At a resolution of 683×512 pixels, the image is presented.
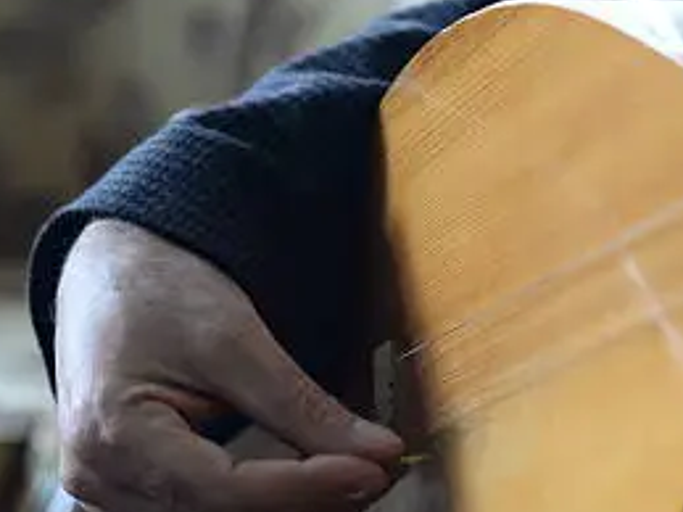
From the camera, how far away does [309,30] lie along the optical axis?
5.07ft

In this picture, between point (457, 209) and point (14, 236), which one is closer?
point (457, 209)

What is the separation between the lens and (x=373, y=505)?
82 centimetres

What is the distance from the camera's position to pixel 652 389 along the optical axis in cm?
58

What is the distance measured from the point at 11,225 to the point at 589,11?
1043mm

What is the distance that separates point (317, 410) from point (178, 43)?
0.90 m

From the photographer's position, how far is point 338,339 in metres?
0.87

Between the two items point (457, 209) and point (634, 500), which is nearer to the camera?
point (634, 500)

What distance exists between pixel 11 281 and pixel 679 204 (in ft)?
3.56

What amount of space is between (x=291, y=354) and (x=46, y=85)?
85 cm

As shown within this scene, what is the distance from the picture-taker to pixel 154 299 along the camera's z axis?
2.57 feet

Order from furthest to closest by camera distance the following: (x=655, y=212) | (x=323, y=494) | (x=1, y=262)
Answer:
(x=1, y=262) > (x=323, y=494) > (x=655, y=212)

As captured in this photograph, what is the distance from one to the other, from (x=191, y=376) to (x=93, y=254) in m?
0.07

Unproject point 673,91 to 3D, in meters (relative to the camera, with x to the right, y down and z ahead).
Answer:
(0.09, -0.05, 0.59)

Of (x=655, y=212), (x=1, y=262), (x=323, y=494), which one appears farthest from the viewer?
(x=1, y=262)

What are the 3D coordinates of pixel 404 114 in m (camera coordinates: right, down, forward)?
(0.02, -0.06, 0.83)

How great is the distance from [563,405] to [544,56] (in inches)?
4.7

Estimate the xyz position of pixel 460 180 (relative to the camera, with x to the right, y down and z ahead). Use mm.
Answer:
(43, -27, 760)

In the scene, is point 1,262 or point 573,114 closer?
point 573,114

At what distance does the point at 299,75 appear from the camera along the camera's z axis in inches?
34.7

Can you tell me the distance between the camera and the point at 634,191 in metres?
0.61

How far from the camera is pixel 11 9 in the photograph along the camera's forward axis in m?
1.66

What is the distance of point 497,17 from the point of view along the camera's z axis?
2.44 ft
